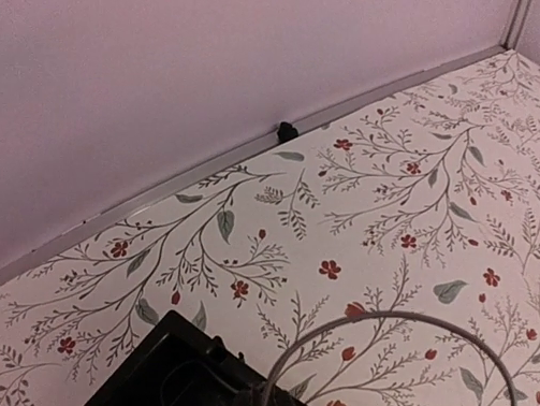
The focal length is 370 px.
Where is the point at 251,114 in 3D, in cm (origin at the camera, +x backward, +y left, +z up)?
(-37.3, 1.9, 9.2)

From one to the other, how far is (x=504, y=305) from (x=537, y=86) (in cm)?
43.5

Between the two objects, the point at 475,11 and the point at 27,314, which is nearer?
the point at 27,314

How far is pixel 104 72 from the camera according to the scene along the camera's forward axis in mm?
250

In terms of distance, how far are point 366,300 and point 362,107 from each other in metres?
0.239

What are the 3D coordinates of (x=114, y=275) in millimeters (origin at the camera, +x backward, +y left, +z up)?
(-274, 126, -58)

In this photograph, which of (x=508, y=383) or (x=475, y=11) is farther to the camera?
(x=475, y=11)

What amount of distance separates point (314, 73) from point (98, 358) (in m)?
0.344

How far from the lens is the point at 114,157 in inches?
12.10

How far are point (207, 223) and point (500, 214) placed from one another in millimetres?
278

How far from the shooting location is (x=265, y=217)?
12.20 inches

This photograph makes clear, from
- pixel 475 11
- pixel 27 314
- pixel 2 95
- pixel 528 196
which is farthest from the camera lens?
pixel 475 11

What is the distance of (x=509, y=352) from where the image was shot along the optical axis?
0.737 ft

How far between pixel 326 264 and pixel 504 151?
268mm

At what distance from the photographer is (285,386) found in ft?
0.726

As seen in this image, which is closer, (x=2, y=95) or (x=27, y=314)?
(x=2, y=95)

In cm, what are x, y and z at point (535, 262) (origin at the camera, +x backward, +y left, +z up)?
(-27.4, -24.4, -5.2)

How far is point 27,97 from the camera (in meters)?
0.222

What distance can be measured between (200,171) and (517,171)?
34.6 cm

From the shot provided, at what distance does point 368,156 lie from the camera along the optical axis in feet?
1.172

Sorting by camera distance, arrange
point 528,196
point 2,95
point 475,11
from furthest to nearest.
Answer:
point 475,11, point 528,196, point 2,95

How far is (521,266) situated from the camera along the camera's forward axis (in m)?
0.272

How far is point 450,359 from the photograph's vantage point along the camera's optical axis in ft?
0.743
